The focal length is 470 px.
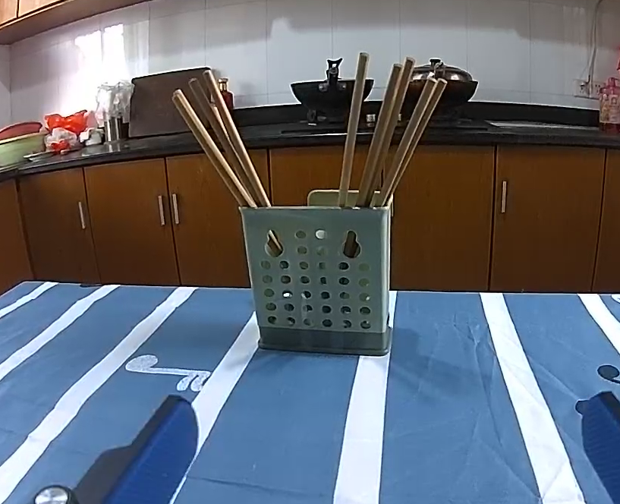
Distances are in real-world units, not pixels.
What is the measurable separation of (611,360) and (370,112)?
1.511 m

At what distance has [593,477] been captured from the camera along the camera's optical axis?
239mm

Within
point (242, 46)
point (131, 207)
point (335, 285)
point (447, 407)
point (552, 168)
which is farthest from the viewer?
point (242, 46)

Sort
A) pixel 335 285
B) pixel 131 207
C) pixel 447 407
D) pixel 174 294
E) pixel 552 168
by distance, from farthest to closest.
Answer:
pixel 131 207, pixel 552 168, pixel 174 294, pixel 335 285, pixel 447 407

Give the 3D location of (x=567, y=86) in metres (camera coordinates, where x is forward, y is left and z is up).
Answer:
(1.803, -1.145, 0.780)

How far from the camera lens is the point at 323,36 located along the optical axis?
1.914m

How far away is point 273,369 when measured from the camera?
418mm

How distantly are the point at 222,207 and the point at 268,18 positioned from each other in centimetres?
95.3

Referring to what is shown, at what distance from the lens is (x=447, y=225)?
1.524 metres

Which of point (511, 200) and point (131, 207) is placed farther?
point (131, 207)

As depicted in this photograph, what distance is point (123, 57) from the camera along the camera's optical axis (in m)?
2.063

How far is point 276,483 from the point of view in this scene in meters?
0.278

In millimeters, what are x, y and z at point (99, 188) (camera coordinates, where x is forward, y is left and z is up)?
(1653, 818, 244)

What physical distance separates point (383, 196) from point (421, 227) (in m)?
1.203

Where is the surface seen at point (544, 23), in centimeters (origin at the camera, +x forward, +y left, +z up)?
(173.9, -101.6, 106.1)

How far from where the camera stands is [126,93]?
2.028 metres

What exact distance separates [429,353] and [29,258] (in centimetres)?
194.0

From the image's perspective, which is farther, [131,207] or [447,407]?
[131,207]

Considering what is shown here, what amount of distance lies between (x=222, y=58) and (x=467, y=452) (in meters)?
2.065

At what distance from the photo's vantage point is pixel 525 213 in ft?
4.816

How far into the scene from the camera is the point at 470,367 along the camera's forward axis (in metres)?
0.390

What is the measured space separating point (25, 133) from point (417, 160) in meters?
1.902
